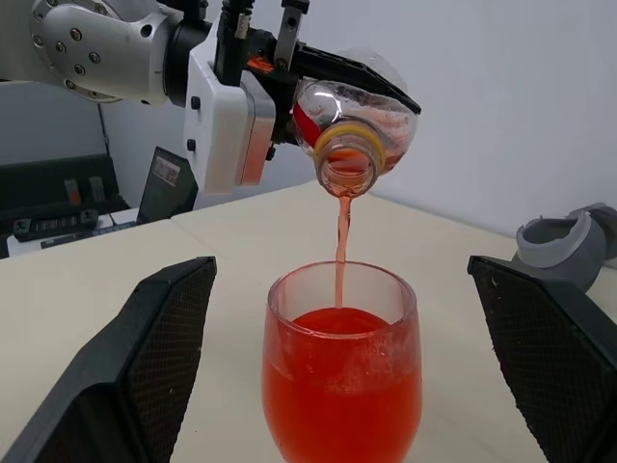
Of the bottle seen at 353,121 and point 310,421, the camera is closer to point 310,421.
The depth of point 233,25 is 6 in.
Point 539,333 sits 3 in from the camera.
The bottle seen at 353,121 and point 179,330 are 5 in apart.
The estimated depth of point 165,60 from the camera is 8 in.
